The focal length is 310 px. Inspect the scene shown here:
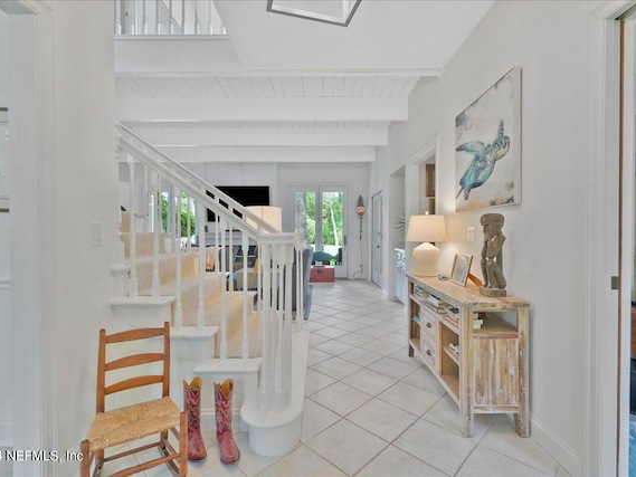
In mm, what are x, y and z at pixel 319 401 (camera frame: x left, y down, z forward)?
(-10, 1163, 2189)

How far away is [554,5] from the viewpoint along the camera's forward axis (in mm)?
1650

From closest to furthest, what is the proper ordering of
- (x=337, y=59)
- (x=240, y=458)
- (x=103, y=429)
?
1. (x=103, y=429)
2. (x=240, y=458)
3. (x=337, y=59)

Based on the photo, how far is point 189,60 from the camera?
9.83ft

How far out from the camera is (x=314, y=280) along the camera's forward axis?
7.23 meters

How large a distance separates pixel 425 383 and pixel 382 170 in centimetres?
440

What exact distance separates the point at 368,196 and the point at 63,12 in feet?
21.5

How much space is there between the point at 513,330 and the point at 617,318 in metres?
0.58

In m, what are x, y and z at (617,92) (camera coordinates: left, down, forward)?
(-1.36, -0.67, 1.39)

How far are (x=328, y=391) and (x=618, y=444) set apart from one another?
161cm

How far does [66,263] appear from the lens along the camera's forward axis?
152cm

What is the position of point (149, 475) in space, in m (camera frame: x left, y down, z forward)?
(0.83, 1.17, 1.52)

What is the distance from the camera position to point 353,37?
242 cm

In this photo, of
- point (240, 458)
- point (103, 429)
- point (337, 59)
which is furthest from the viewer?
point (337, 59)

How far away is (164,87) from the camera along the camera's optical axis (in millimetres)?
3797

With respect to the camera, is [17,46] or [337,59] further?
[337,59]

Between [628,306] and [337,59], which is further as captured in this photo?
[337,59]

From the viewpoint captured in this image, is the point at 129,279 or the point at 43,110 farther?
the point at 129,279

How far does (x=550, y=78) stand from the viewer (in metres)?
1.68

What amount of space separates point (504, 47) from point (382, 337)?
2.84 metres

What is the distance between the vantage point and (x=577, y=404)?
1503 mm

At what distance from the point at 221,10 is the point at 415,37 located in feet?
4.81

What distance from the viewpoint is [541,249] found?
1758mm
